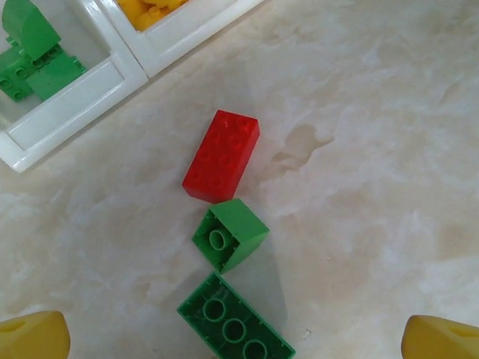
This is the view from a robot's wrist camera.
- How much reach is still needed along the approach axis to get level with the green lego seen at (x=242, y=338)?
- Around 65 mm forward.
- How far off are the gripper fingertips from the red lego seen at (x=213, y=176)?
- About 143 mm.
- Is the gripper going to be short of the white three-compartment tray seen at (x=120, y=56) even after moving 380 mm in the direction it points? Answer yes or no.
- No.
- From the wrist camera, does the white three-compartment tray seen at (x=120, y=56) show up left or right of the gripper?
- left
- Which way and how far, horizontally and vertically, to line the fingers up with the green lego seen at (x=242, y=338)?
- Move 4 mm right and 73 mm down to align with the green lego seen at (x=242, y=338).
